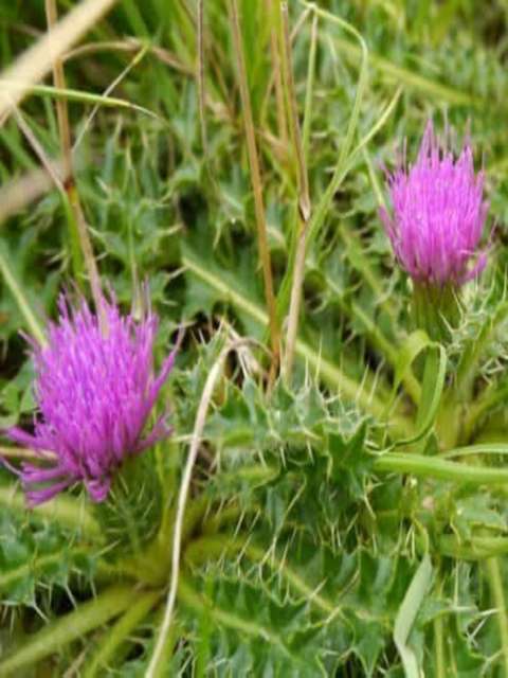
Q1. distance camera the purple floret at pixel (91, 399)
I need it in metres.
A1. 0.272 m

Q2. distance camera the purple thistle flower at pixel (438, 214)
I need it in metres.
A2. 0.285 m

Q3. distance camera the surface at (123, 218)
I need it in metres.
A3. 0.336 m

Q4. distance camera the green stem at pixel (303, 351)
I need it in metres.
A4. 0.319 m

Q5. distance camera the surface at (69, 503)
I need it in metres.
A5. 0.307 m

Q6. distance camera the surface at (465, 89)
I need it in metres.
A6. 0.367 m

